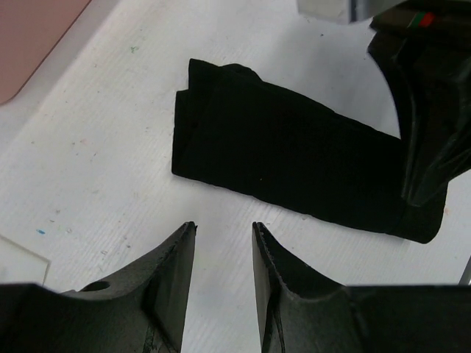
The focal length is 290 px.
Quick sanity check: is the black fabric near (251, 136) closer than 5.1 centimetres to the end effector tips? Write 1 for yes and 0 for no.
0

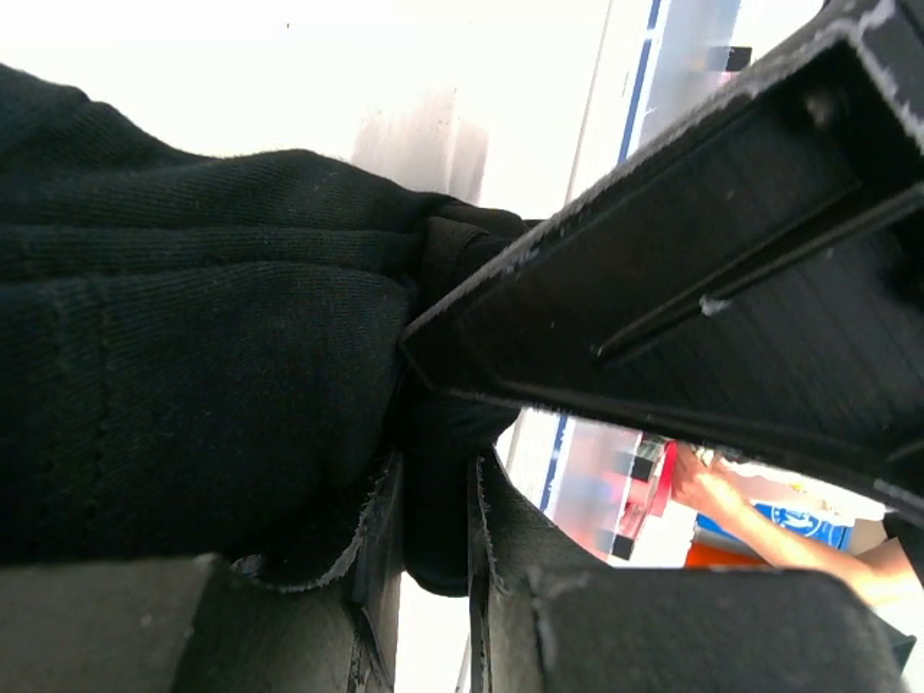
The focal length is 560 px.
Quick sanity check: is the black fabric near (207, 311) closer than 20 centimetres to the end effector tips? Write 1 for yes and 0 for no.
1

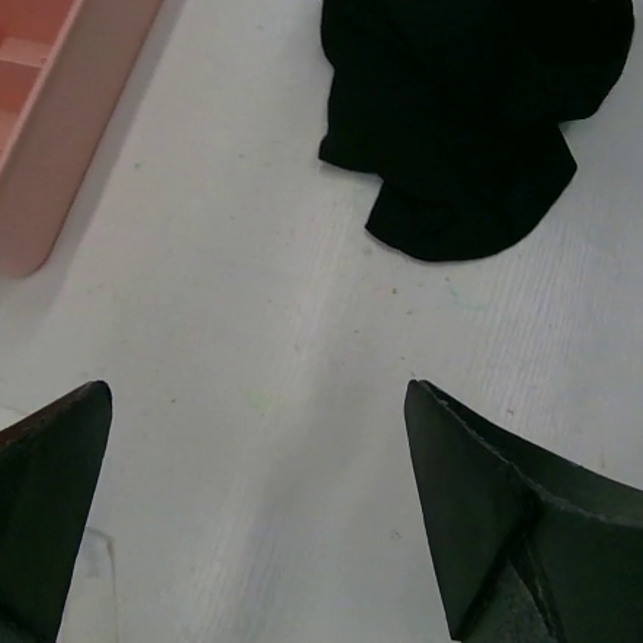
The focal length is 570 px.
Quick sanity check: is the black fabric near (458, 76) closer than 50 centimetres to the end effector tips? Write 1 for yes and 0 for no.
1

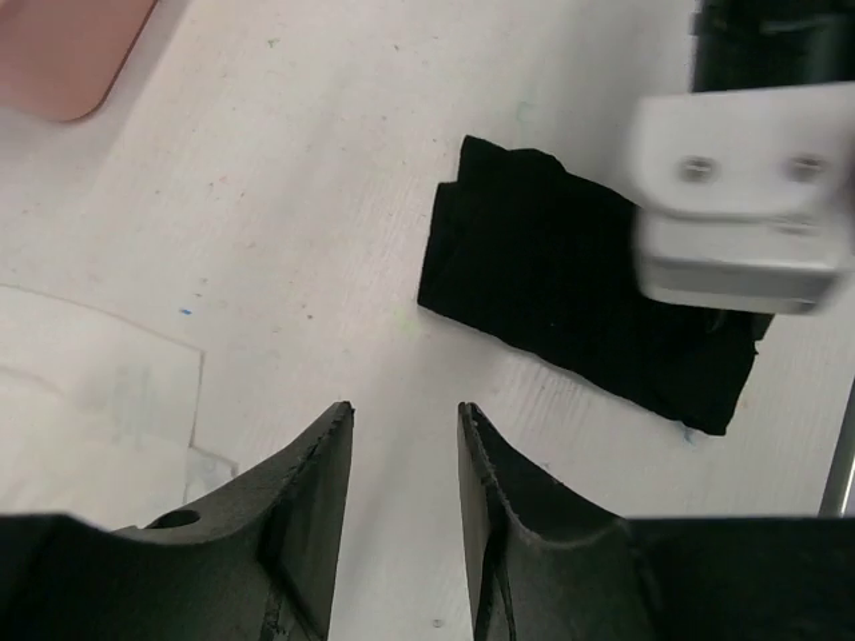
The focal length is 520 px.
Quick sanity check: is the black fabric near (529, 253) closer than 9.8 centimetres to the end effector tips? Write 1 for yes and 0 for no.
0

